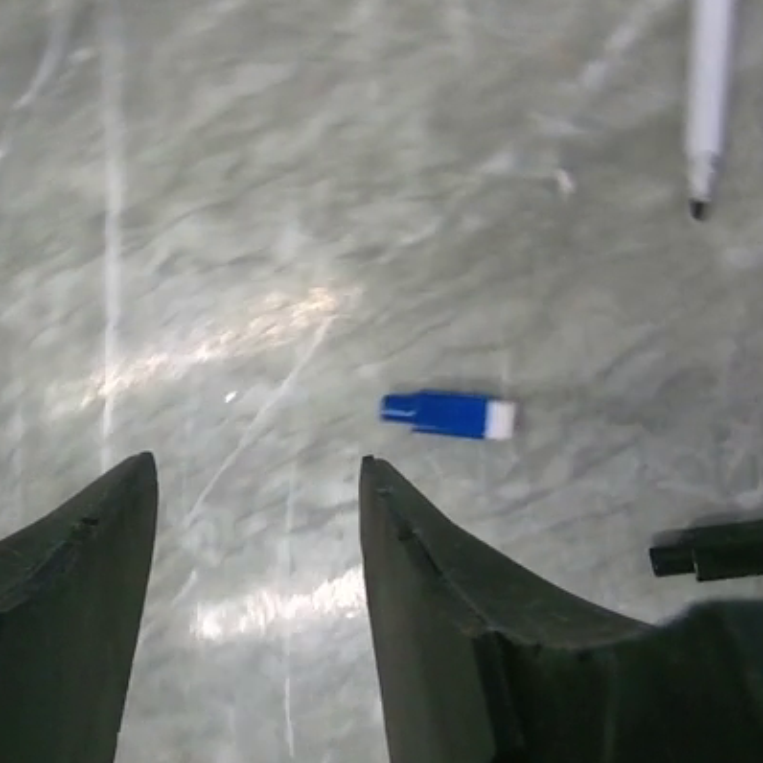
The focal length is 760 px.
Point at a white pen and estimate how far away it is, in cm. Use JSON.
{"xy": [702, 158], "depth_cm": 21.0}
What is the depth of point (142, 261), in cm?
27.3
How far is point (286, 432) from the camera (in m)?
0.261
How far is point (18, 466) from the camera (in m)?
0.300
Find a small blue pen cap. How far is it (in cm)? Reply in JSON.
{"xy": [430, 411], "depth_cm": 23.5}
